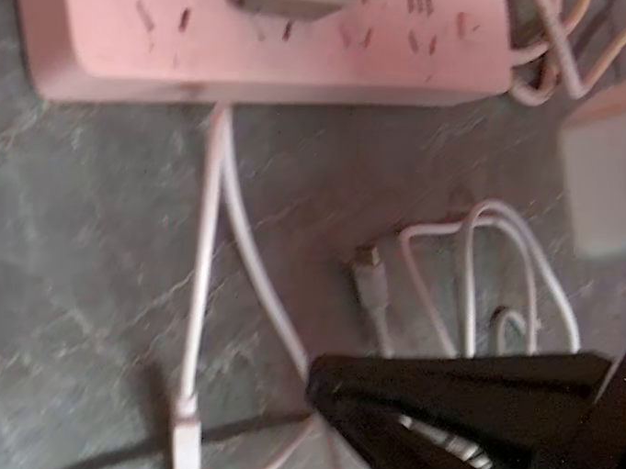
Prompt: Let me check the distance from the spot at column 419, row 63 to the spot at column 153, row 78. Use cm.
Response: 12.9

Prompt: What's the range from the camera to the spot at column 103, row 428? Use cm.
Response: 17.0

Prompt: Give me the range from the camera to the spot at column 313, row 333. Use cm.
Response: 25.3

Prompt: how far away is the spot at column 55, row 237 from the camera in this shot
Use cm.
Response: 16.3

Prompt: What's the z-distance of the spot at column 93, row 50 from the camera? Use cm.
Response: 14.8

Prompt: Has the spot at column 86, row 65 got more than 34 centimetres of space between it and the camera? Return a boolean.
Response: false

